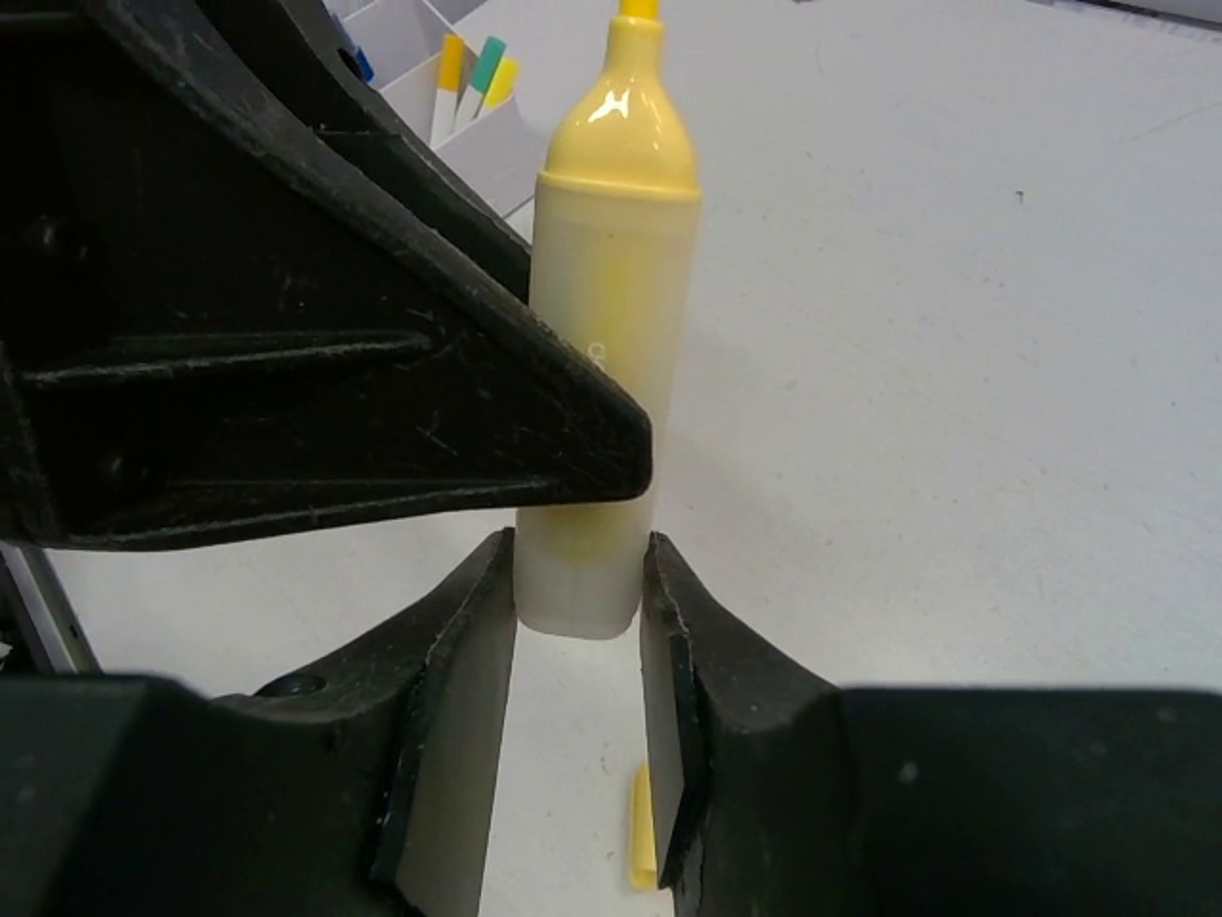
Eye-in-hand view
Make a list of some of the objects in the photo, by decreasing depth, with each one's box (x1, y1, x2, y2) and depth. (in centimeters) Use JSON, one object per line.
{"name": "yellow marker cap", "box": [437, 32, 464, 92], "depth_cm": 45.1}
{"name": "yellow marker cap", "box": [483, 55, 519, 109], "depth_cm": 44.8}
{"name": "green marker", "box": [454, 36, 506, 132], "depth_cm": 43.9}
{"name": "yellow marker", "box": [514, 0, 701, 638], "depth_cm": 10.2}

